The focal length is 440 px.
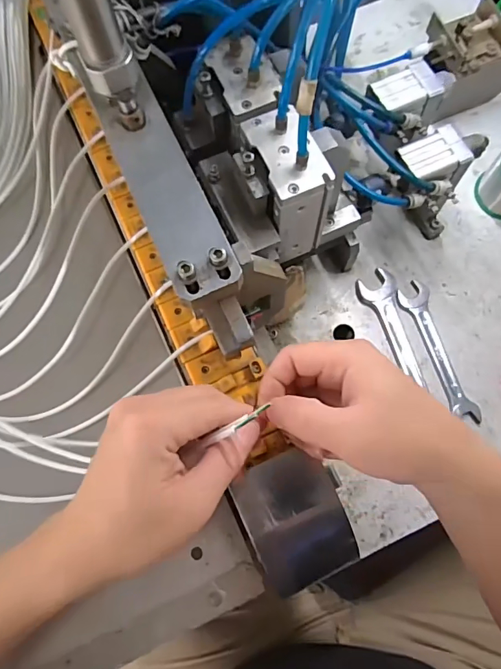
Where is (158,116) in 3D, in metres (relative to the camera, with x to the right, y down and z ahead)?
(-0.061, -0.144, 0.299)

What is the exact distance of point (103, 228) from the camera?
0.382 m

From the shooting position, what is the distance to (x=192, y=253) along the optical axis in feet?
0.860

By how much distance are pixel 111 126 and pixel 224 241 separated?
114 mm

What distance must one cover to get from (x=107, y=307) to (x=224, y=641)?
326 mm

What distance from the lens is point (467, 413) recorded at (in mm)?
432

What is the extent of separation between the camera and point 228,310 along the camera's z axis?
0.955 feet

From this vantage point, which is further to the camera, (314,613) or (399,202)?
(314,613)

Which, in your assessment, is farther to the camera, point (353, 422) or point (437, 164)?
point (437, 164)

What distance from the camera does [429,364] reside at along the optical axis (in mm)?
450

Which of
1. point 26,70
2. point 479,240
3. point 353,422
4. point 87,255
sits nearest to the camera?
point 353,422

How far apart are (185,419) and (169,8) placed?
0.883ft

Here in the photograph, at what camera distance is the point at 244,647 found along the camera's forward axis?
1.326 feet

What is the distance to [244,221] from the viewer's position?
330 millimetres

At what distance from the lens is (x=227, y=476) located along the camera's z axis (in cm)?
22.5

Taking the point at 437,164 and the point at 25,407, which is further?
the point at 437,164

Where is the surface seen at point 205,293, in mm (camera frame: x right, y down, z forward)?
(-26, -23, 255)

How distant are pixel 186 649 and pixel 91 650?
0.156m

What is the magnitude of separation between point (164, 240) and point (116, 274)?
0.108 meters

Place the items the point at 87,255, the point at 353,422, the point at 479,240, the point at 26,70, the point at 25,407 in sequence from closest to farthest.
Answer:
the point at 353,422 → the point at 25,407 → the point at 87,255 → the point at 26,70 → the point at 479,240

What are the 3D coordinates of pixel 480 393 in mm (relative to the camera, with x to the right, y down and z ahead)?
(235, 61, 441)

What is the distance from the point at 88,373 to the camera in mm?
340

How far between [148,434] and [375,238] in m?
0.376
